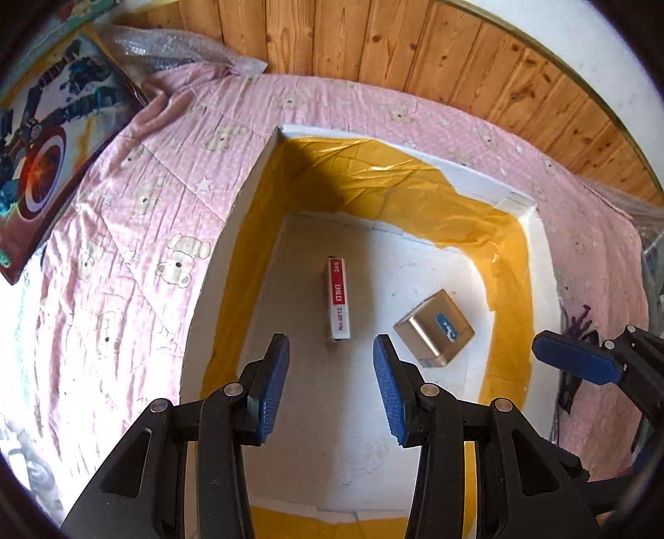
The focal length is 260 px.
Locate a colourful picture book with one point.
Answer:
(41, 166)

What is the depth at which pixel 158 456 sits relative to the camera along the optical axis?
44 mm

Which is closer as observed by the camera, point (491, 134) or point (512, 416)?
point (512, 416)

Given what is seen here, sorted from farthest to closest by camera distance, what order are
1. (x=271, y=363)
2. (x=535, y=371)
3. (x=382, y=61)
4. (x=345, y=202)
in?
(x=382, y=61) > (x=345, y=202) > (x=535, y=371) > (x=271, y=363)

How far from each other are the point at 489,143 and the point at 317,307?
423 mm

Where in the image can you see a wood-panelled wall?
(415, 54)

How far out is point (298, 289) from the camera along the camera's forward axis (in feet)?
0.79

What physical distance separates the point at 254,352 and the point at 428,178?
20.9 centimetres

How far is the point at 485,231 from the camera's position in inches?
8.60

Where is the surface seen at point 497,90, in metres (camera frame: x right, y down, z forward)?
(0.319, -0.351, 0.311)

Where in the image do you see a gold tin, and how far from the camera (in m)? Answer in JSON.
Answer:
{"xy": [433, 328], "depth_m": 0.193}

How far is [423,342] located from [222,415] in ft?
0.55

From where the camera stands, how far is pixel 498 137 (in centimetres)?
36.6

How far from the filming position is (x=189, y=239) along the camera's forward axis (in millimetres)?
252

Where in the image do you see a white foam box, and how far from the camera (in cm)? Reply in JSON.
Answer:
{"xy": [232, 216], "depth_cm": 13.9}

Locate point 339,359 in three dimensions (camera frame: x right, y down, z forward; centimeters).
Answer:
(0.9, 7.6, 22.3)

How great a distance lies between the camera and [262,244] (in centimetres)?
20.5

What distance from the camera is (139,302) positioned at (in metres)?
0.22

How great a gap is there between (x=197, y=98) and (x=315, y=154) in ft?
1.14

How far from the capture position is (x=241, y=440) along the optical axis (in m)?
0.06

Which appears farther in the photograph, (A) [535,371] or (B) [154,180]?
(B) [154,180]

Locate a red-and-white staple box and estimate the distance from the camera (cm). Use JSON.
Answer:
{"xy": [336, 304], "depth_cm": 20.1}
